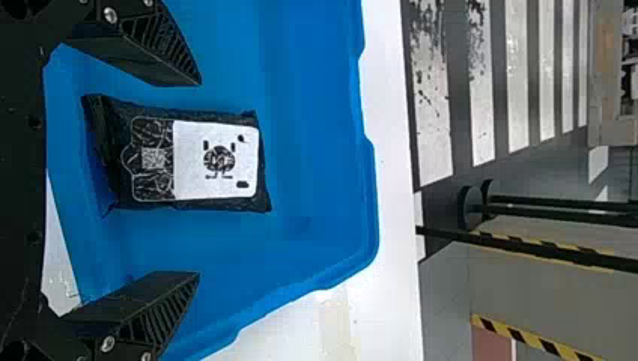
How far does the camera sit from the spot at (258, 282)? 0.271 m
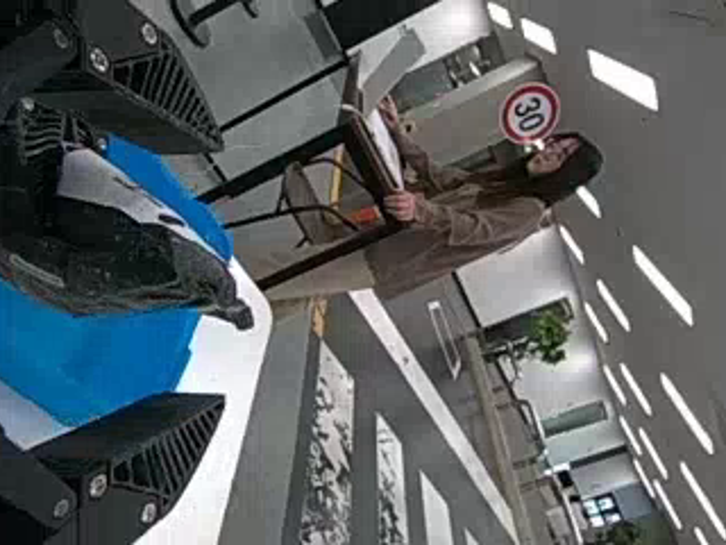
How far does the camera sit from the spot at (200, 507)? 0.539 m
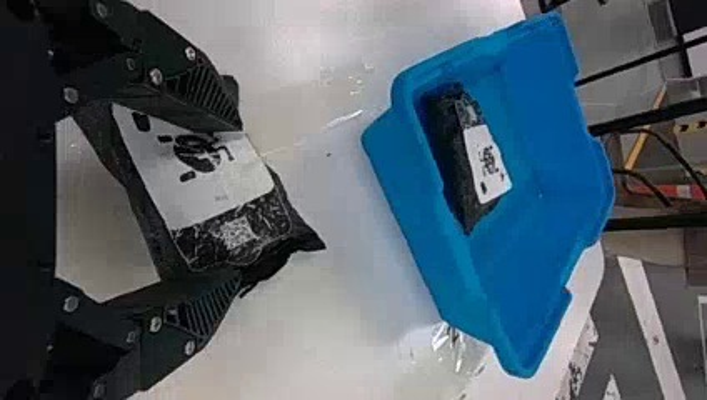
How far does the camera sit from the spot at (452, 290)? 0.284 m
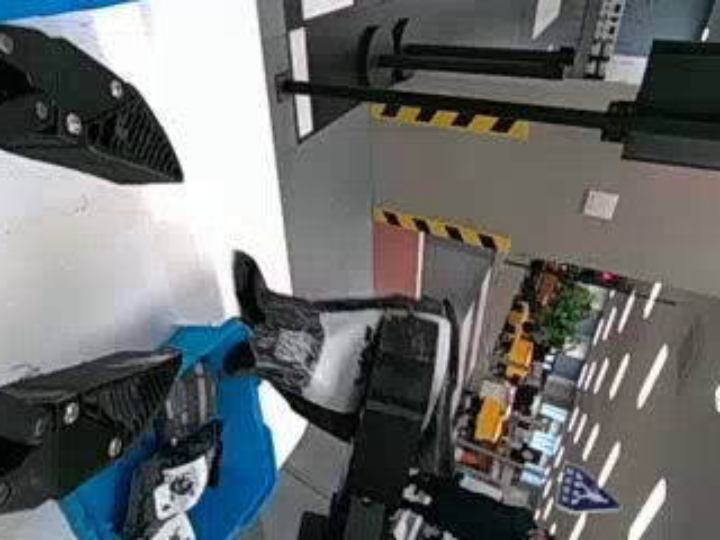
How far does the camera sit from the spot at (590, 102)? 2.366 m
